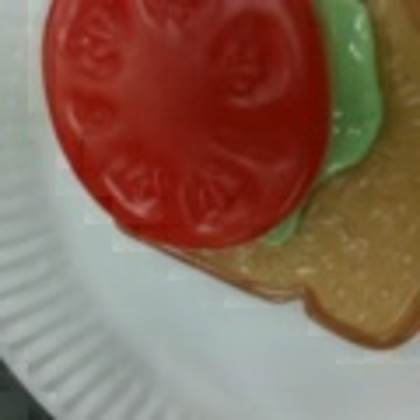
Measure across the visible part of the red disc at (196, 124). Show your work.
True span ≈ 6.0 cm
Endpoints: (57, 124), (327, 124)
Span in the image = 327 - 57 = 270 px
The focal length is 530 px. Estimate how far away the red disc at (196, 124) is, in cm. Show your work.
Distance from the camera = focal length × true span / span in the image = 530 × 6.0 / 270 = 11.8 cm
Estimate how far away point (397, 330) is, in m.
0.12
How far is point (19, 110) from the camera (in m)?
0.15
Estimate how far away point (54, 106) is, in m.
0.12
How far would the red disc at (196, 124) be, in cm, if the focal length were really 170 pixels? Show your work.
Distance from the camera = focal length × true span / span in the image = 170 × 6.0 / 270 = 3.8 cm
